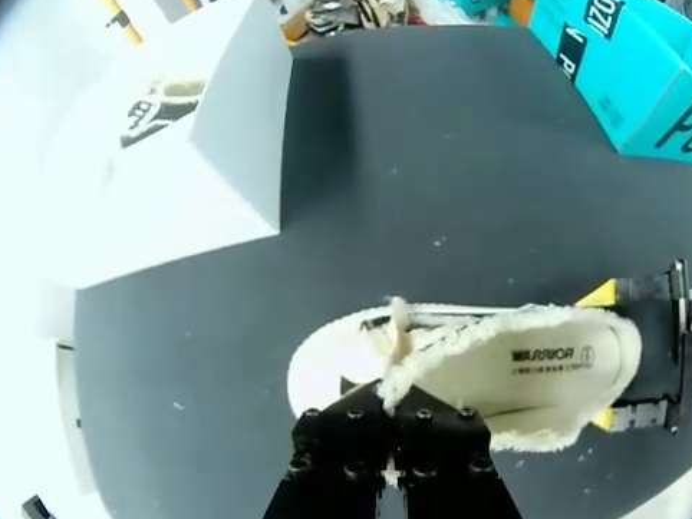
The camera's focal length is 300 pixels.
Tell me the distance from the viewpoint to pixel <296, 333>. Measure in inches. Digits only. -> 9.7
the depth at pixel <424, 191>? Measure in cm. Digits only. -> 26.2
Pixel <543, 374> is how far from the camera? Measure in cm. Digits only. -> 17.1
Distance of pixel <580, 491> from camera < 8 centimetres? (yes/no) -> No
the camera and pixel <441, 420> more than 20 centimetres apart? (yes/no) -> No
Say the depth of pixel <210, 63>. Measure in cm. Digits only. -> 32.3
